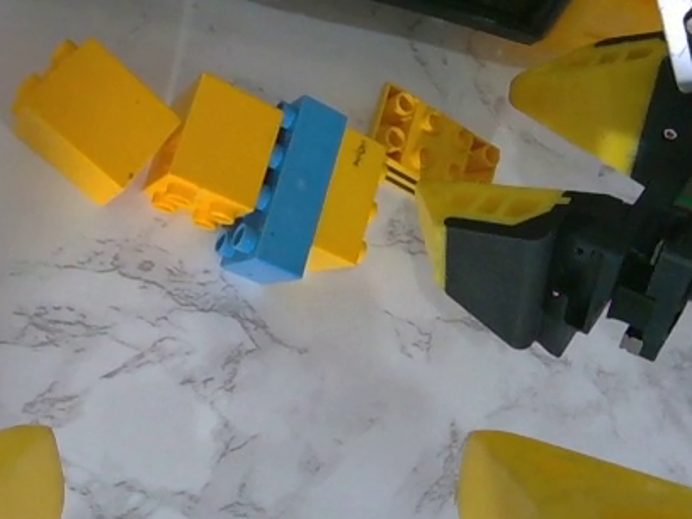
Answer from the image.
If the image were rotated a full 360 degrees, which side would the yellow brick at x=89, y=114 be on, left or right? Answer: Left
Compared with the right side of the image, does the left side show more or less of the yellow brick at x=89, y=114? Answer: More
